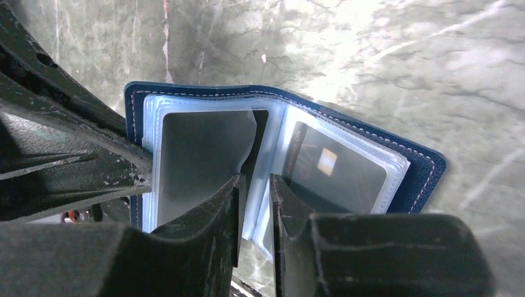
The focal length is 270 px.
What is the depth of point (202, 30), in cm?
16.5
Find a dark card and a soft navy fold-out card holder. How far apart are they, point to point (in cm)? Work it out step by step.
Dark card: at (336, 179), depth ≈ 13.1 cm
Soft navy fold-out card holder: at (215, 131), depth ≈ 13.3 cm
Offset across the image ≈ 6.4 cm
Depth offset = 13.3 − 13.1 = 0.2 cm
Straight-line distance = √(offset across the image² + depth offset²) = √(6.4² + 0.2²) = 6.4 cm
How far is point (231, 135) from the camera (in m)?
0.139
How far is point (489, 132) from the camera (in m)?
0.098
